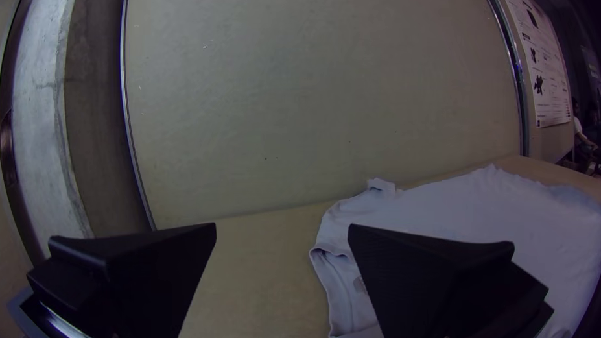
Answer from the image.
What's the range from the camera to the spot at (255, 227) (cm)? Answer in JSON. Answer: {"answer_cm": 44.1}
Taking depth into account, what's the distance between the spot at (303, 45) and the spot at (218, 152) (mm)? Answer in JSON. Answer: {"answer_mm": 357}
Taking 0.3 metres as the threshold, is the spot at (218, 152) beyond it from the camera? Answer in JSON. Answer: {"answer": true}
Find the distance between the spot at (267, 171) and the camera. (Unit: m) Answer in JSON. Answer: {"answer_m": 0.572}
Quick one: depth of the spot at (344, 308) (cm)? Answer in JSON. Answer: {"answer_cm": 20.9}
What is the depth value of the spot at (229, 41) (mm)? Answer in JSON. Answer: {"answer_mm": 496}
